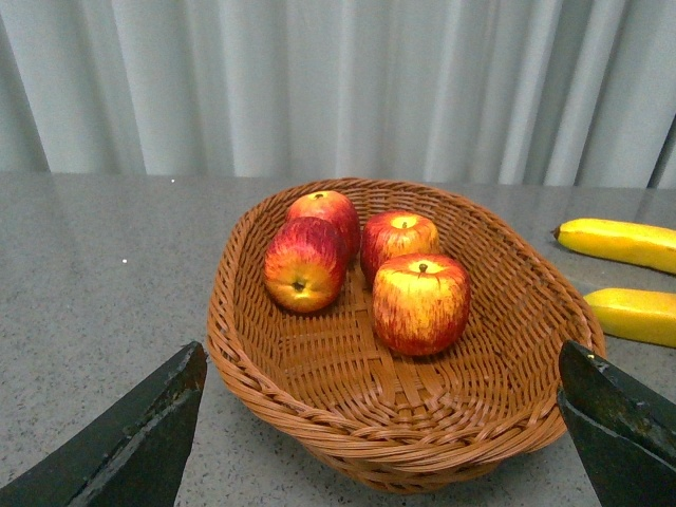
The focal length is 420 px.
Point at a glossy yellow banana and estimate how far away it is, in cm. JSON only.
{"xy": [625, 242], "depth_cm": 43.5}
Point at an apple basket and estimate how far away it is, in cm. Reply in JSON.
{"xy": [487, 398], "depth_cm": 25.9}
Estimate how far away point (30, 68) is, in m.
0.591
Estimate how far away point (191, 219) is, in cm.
52.4
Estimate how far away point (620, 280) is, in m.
0.417
